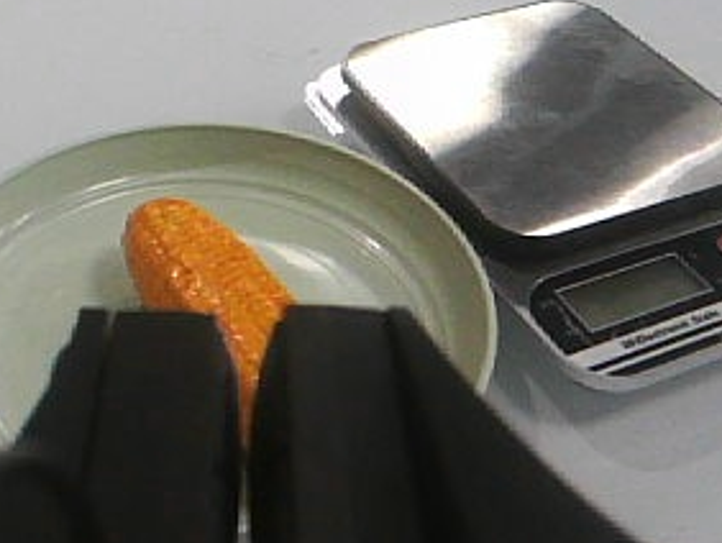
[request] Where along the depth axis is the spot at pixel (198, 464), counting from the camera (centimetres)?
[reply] Roughly 9.2 centimeters.
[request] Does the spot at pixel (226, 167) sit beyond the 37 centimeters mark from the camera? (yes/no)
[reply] Yes.
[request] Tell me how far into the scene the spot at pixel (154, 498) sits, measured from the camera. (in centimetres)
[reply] About 8.8 centimeters from the camera.
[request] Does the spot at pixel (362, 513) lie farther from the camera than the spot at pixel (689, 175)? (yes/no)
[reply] No.
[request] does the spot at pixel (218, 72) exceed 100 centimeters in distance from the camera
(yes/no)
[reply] No.
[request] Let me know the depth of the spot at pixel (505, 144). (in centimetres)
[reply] About 49.6 centimeters.
